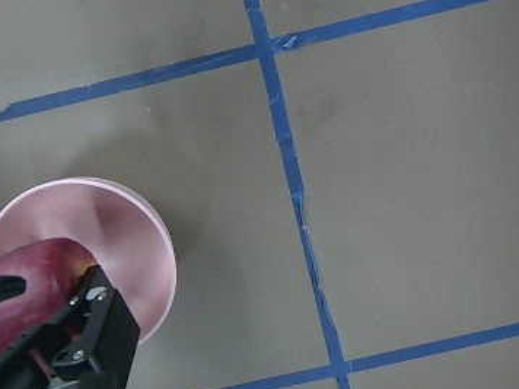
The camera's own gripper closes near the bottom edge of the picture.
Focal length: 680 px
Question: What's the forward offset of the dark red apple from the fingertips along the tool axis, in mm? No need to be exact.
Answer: 192 mm.

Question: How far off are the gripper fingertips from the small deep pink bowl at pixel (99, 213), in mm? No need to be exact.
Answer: 322 mm.

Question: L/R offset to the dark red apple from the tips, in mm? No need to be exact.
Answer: Left by 128 mm.

